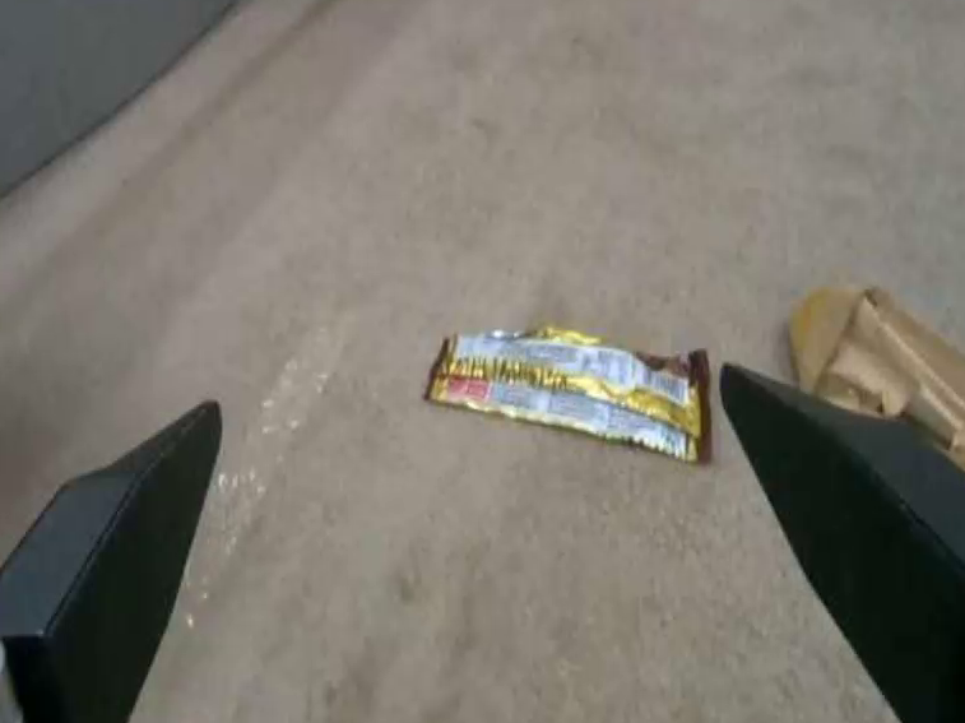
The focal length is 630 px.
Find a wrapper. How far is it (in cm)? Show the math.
Position in the image: (573, 389)
Edges: (441, 348), (710, 410)
Size in pixels = √((710 − 441)² + (410 − 348)²) = 276 px
Real size ≈ 20.1 cm
Distance = focal length × real size / size in pixels = 630 × 20.1 / 276 = 45.9 cm
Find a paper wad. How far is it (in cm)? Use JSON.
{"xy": [921, 376], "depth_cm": 37.6}
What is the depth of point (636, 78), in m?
0.740
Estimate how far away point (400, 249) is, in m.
0.599
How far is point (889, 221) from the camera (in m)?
0.539
